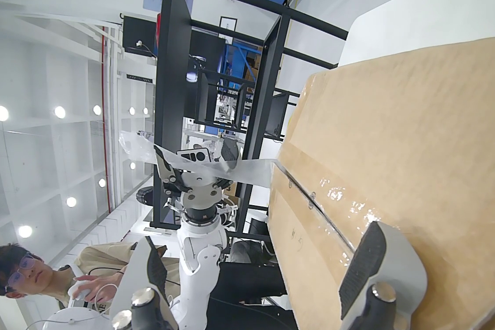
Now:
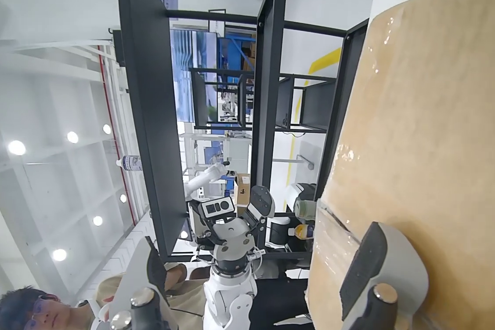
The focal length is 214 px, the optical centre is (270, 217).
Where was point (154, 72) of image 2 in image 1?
[175, 69]
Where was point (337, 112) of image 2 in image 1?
hidden
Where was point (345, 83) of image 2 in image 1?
hidden
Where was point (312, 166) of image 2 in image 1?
hidden
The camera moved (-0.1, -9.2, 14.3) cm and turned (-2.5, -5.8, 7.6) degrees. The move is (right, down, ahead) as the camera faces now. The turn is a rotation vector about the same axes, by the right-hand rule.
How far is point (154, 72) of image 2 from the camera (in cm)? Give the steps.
Match in image 1: (175, 69)
Lens distortion: too large to triangulate
Depth ~ 56.2 cm
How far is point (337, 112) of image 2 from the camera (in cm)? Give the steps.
Match in image 1: hidden, so can't triangulate
Depth ~ 81.9 cm
